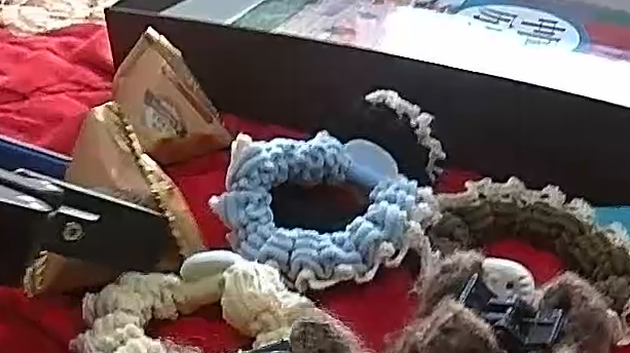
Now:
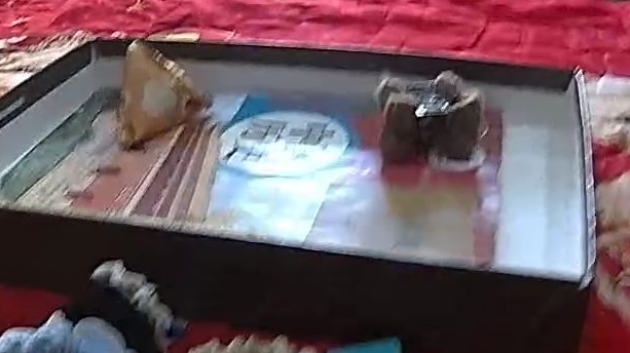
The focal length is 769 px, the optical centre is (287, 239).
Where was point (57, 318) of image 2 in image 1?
[325, 135]
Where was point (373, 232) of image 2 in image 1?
hidden
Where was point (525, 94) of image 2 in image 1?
out of view
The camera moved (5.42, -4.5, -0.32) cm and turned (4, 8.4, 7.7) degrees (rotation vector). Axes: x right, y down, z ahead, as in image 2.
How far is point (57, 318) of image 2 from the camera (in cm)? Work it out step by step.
In image 1: (325, 135)
Lens distortion: too large to triangulate
Depth by eye ≈ 26.6 cm
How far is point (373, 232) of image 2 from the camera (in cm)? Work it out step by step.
In image 1: hidden, so can't triangulate
Depth by eye ≈ 34.4 cm
